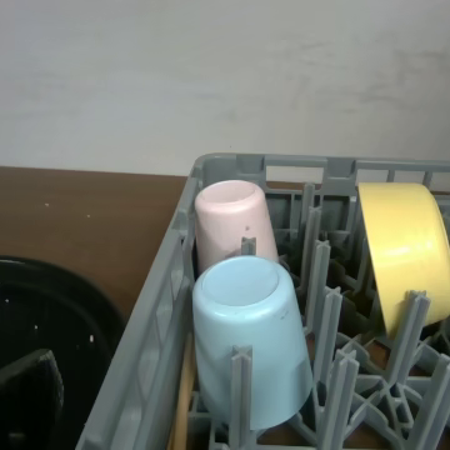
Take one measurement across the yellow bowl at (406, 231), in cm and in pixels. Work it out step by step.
Actual size ≈ 5.0 cm
Edges: (371, 259), (447, 245)
Size in the image = √((447 - 371)² + (259 - 245)²) = 77 px
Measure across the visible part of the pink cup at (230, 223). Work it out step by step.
Actual size ≈ 5.7 cm
Edges: (197, 228), (269, 218)
Size in the image = √((269 - 197)² + (228 - 218)²) = 73 px
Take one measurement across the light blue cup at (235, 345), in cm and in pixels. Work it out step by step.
Actual size ≈ 6.1 cm
Edges: (196, 352), (302, 334)
Size in the image = √((302 - 196)² + (352 - 334)²) = 108 px
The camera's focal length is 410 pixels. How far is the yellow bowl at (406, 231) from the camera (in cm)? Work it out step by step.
Distance = focal length · actual size / size in the image = 410 · 5.0 / 77 = 26.6 cm
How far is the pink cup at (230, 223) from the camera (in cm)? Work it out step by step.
Distance = focal length · actual size / size in the image = 410 · 5.7 / 73 = 32.0 cm
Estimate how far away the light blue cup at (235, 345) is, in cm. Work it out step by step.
Distance = focal length · actual size / size in the image = 410 · 6.1 / 108 = 23.2 cm
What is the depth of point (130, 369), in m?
0.185
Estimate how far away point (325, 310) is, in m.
0.255
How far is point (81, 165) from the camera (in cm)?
64.4
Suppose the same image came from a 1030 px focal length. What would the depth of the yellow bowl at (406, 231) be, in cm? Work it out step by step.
Distance = focal length · actual size / size in the image = 1030 · 5.0 / 77 = 66.9 cm
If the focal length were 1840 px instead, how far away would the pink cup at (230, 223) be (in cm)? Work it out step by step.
Distance = focal length · actual size / size in the image = 1840 · 5.7 / 73 = 143.7 cm
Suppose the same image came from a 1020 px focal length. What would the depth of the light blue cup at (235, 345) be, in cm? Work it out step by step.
Distance = focal length · actual size / size in the image = 1020 · 6.1 / 108 = 57.6 cm
